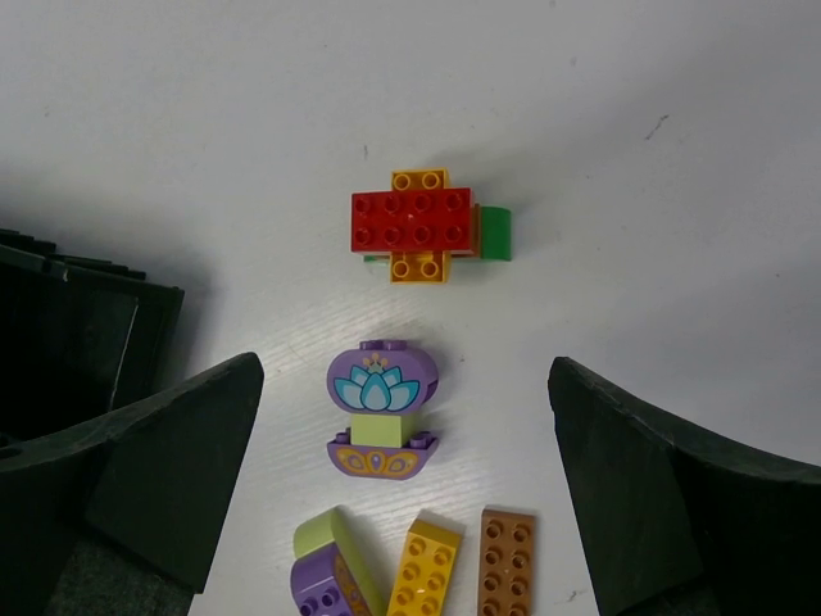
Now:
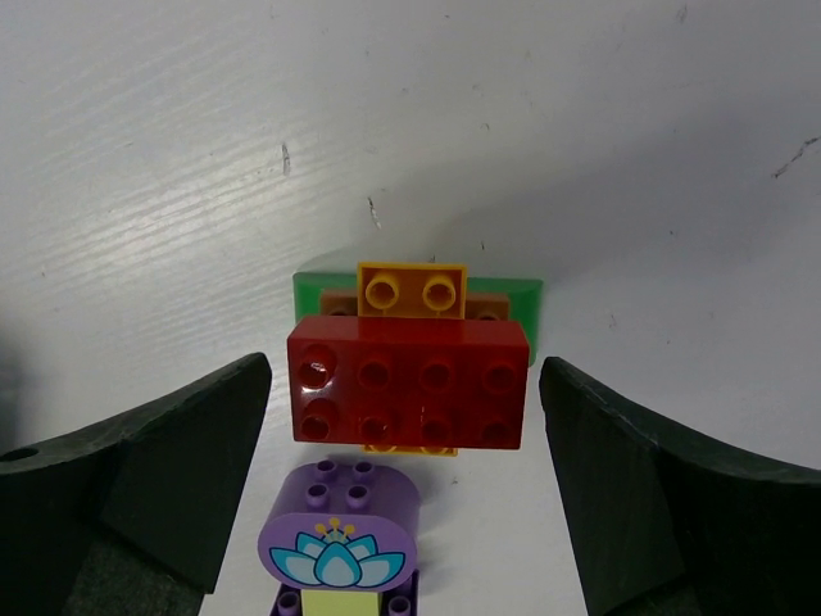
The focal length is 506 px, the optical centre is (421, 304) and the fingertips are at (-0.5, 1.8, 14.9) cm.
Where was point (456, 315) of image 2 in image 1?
[438, 188]
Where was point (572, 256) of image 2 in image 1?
[528, 194]
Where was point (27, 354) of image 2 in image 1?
[214, 276]
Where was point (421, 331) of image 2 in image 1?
[418, 191]
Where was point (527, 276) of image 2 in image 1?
[500, 206]
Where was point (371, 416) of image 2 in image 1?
[389, 227]
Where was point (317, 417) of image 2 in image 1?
[363, 230]
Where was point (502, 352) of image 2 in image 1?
[456, 191]
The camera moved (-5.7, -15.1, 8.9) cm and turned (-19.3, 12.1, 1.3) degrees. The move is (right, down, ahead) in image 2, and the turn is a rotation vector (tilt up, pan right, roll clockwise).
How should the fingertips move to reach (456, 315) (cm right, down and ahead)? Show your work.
Match in image 1: (438, 188)
Lens distortion: small
Without the rotation = (438, 188) rotated by (19.3, -12.1, -1.3) degrees = (318, -19)
Disparity in y = -19 − 315 = -334 px
Pixels from centre = -19 − 304 = -323 px
Depth = (focal length × move down − pixels from centre × move ahead) ÷ disparity = (506 × (-15.1) − (-323) × 8.9) ÷ (-334) = (-7640.6 − (-2874.7)) ÷ (-334) = -4765.9 ÷ (-334) = 14.3 cm
Right of the camera = (x − centre x) × depth ÷ focal length = (456 − 421) × 14.3 ÷ 506 = 1.0 cm
Down from the camera = (y − centre y) × depth ÷ focal length = (315 − 304) × 14.3 ÷ 506 = 0.3 cm
From the fingertips = (right, down, depth) − fingertips = (1.0, 0.3, 14.3) − (-0.5, 1.8, 14.9) = (1.5, -1.5, -0.6) cm
Is that point where the fingertips would close? maybe
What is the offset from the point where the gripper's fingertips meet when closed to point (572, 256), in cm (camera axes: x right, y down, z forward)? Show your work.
Match in image 1: (528, 194)
Lens distortion: small
Without the rotation = (528, 194) rotated by (19.3, -12.1, -1.3) degrees = (421, -4)
Disparity in y = -4 − 256 = -260 px
Pixels from centre = -4 − 304 = -308 px
Depth = (focal length × move down − pixels from centre × move ahead) ÷ disparity = (506 × (-15.1) − (-308) × 8.9) ÷ (-260) = (-7640.6 − (-2741.2)) ÷ (-260) = -4899.4 ÷ (-260) = 18.8 cm
Right of the camera = (x − centre x) × depth ÷ focal length = (572 − 421) × 18.8 ÷ 506 = 5.6 cm
Down from the camera = (y − centre y) × depth ÷ focal length = (256 − 304) × 18.8 ÷ 506 = -1.8 cm
From the fingertips = (right, down, depth) − fingertips = (5.6, -1.8, 18.8) − (-0.5, 1.8, 14.9) = (6.1, -3.6, 3.9) cm
Is that point where the fingertips would close? no
